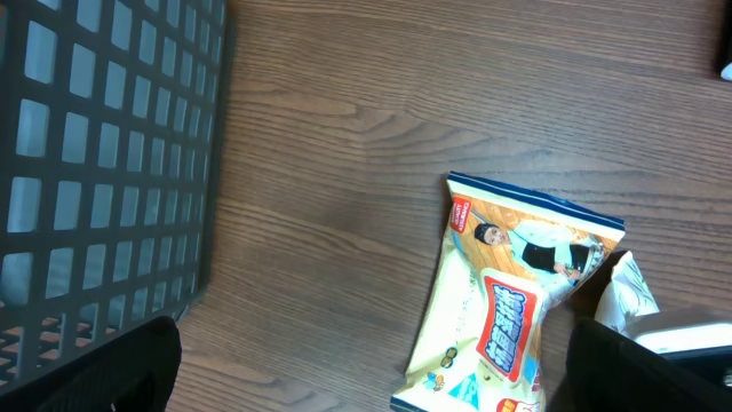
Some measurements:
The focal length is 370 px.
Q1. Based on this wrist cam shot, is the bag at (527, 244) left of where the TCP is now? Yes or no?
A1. no

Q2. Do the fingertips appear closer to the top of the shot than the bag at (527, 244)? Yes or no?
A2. no

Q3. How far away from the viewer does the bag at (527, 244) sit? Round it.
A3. 29 cm

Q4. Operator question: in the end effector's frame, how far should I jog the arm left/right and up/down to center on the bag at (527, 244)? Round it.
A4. right 12 cm and down 8 cm

